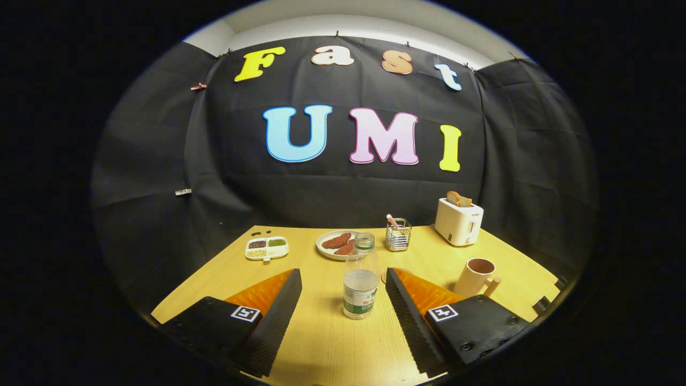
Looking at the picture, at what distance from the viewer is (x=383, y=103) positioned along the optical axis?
0.744 m

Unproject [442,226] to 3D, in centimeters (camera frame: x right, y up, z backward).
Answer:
(39.9, -12.8, -66.1)

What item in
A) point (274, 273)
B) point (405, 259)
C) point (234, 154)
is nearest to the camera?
point (274, 273)

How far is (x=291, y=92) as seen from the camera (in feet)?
2.186

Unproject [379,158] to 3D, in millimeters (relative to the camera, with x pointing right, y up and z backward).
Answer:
(146, 219, -785)

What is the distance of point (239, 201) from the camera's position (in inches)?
29.58

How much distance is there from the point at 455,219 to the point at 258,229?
0.841 metres

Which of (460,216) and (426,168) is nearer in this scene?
(460,216)

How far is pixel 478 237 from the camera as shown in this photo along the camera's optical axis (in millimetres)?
621

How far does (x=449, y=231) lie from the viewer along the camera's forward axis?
1.955 feet

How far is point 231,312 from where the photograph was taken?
0.058 metres

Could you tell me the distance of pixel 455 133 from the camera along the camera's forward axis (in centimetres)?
84.0

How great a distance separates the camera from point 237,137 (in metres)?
0.670

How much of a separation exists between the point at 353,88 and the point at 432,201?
2.611 ft

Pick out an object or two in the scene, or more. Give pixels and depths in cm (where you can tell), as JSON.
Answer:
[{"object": "wire holder", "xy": [399, 234]}, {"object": "plate", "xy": [323, 251], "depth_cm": 54.1}, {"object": "cup", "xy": [477, 276], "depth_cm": 26.4}, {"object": "divided tray", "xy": [267, 249], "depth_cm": 52.7}, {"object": "bottle", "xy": [360, 279], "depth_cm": 23.2}, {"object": "toaster", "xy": [459, 221], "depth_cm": 53.9}]

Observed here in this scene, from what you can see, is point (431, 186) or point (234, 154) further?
point (431, 186)

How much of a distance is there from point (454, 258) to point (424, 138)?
0.685 metres

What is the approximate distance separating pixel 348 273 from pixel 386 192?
627 mm
